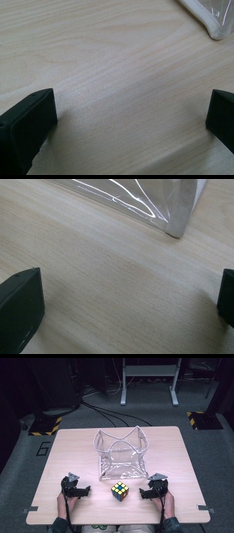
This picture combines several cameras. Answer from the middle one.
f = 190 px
the point at (220, 191) camera depth:
13.5 cm
sensor-to-point at (38, 275) distance:
7.7 cm
nearer of the point at (35, 197) and the point at (68, 282):
The point at (68, 282)
depth of the point at (208, 195):
13.4 cm
